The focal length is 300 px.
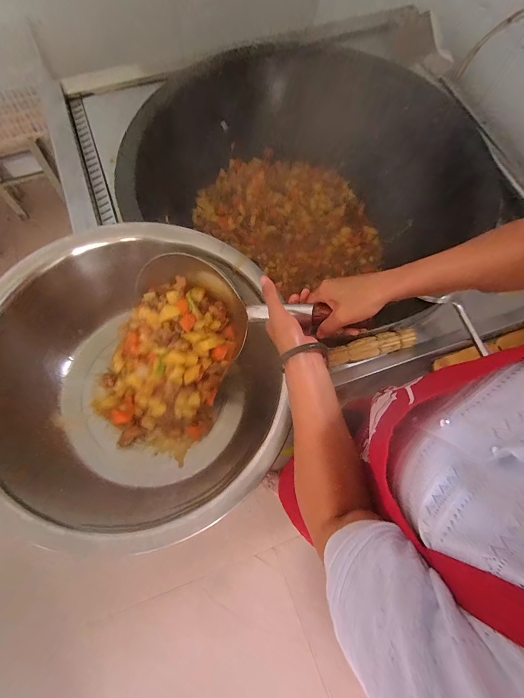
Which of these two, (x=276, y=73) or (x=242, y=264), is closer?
(x=242, y=264)

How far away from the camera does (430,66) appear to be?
3.934ft

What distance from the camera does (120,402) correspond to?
0.610 metres

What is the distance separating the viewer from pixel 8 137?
154.0cm

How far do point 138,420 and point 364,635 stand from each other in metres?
0.515

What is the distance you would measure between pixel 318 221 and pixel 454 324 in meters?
0.630

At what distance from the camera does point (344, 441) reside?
370 millimetres

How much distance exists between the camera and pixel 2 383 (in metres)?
0.543

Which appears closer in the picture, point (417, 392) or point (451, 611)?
point (451, 611)

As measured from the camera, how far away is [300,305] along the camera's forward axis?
18.54 inches

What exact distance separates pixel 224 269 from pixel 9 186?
206.7cm

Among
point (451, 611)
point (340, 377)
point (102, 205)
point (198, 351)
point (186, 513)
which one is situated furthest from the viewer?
point (102, 205)

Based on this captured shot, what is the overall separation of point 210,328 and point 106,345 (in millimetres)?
285

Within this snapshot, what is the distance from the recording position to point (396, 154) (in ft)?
4.199

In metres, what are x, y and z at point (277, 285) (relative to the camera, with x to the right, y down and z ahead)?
(0.044, -0.200, 1.069)

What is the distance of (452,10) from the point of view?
4.704ft

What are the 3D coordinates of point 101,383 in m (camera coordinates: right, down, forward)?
(-0.357, 0.085, 0.627)

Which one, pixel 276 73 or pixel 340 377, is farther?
pixel 276 73

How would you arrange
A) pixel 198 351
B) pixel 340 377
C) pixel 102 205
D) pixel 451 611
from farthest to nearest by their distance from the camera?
pixel 102 205 > pixel 340 377 > pixel 198 351 > pixel 451 611

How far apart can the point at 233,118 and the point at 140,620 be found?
7.564ft

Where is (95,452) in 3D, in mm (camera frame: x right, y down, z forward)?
(-352, 223, 580)

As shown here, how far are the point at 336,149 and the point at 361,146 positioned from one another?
0.094m

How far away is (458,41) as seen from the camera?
150.7 centimetres
